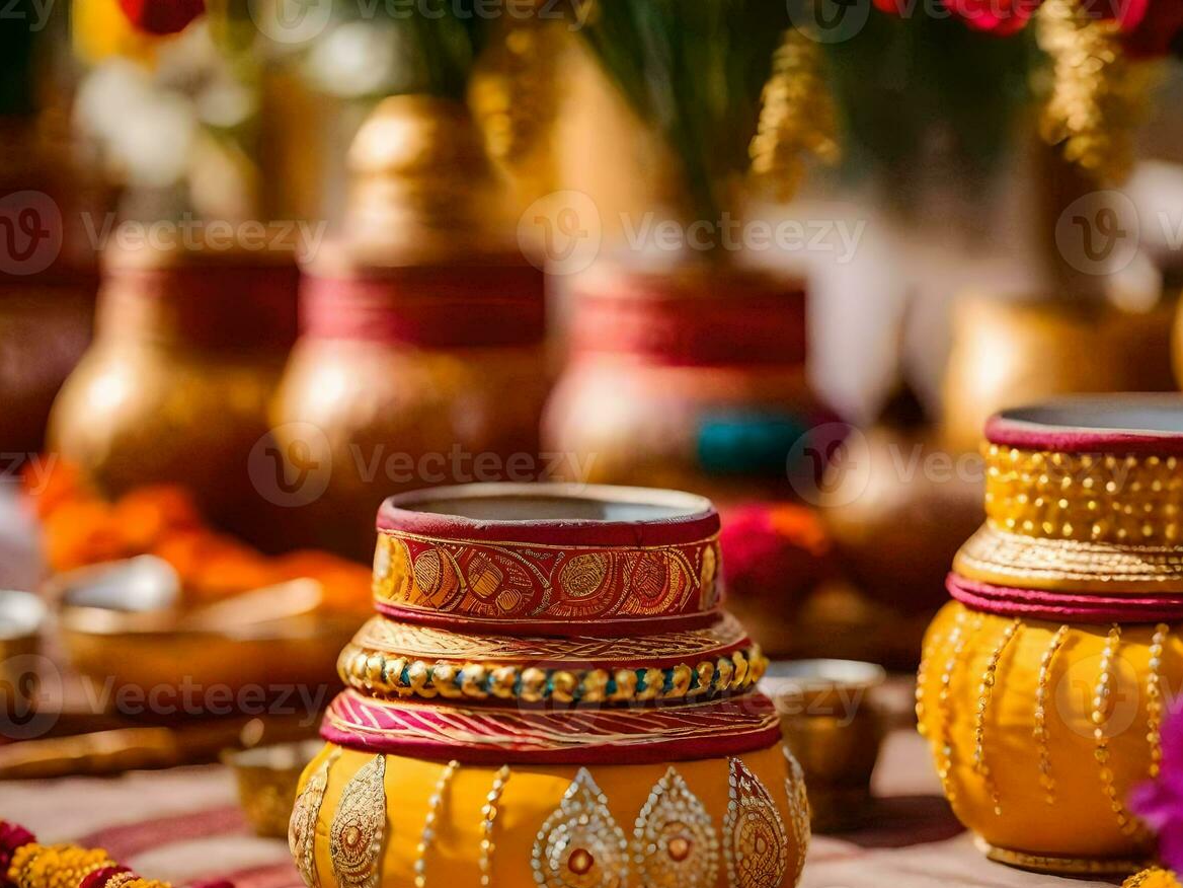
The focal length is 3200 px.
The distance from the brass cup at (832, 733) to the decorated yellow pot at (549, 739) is 23.3 centimetres.
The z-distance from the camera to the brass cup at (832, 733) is 130.0 centimetres.
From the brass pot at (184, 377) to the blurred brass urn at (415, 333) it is 17.3 centimetres.
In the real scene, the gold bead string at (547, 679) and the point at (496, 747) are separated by 2.9 centimetres, point to point.
